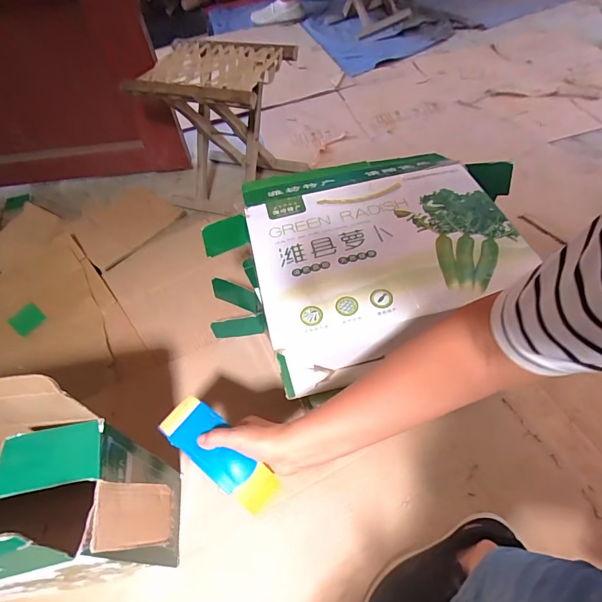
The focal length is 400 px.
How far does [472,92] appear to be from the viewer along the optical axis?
1.311 meters

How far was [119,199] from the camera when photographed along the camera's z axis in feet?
3.732

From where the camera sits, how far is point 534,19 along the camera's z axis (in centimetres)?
164.7

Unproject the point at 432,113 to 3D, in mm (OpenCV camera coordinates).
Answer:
(419, -596, 1274)

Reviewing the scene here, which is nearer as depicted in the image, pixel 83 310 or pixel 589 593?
pixel 589 593

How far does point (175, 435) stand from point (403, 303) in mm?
323

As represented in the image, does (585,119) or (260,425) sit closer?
(260,425)

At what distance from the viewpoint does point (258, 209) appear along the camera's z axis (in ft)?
1.971

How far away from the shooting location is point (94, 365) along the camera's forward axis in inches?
30.92

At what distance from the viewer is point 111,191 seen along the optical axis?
1166 millimetres

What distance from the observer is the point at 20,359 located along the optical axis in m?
0.823

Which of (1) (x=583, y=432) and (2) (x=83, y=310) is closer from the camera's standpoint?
(1) (x=583, y=432)

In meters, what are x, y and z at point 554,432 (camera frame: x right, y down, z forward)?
(0.413, 0.215, 0.639)

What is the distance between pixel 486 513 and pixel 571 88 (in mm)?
1348

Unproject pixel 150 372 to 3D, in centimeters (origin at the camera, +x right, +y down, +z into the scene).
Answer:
(-29.1, 13.9, 76.8)

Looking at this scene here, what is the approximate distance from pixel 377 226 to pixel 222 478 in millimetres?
376

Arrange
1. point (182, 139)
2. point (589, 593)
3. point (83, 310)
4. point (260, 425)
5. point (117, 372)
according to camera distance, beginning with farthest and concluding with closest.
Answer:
point (182, 139) > point (83, 310) > point (117, 372) > point (260, 425) > point (589, 593)

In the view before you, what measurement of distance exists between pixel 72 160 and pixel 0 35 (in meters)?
0.319

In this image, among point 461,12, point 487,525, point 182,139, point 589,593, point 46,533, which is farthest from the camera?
point 461,12

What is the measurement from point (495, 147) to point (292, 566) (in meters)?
1.125

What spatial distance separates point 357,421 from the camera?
377mm

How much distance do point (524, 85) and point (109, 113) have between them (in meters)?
1.280

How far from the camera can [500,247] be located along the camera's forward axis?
1.671 feet
